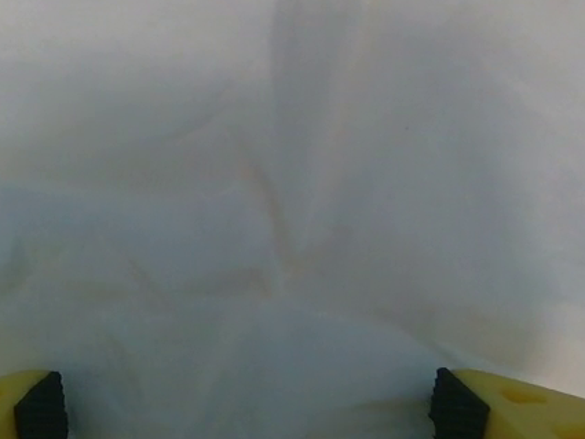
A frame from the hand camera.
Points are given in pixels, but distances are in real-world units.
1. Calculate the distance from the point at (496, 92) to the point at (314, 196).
45 mm.
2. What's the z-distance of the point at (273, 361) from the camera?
92 mm.
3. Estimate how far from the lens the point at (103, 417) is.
85 mm.
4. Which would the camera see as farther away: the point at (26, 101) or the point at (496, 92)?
The point at (496, 92).
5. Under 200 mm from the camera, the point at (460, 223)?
Yes.
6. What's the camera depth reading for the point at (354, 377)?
95 mm.
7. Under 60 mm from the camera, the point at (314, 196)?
No.
